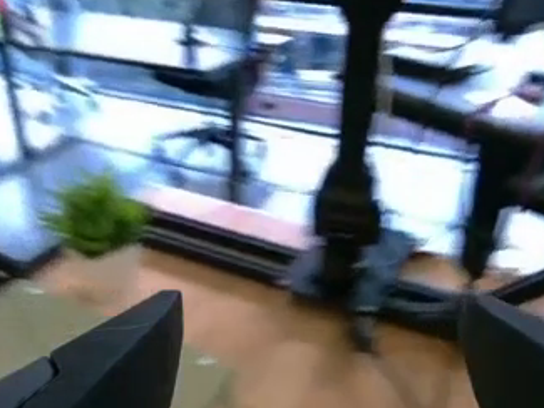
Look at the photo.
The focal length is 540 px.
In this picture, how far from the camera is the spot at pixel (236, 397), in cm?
54.2 cm
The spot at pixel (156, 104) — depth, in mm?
3960 mm
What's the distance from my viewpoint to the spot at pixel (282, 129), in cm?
335.3 cm
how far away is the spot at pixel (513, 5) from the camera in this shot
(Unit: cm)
83.6 cm
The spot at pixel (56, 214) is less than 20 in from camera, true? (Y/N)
N
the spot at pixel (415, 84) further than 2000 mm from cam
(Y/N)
N
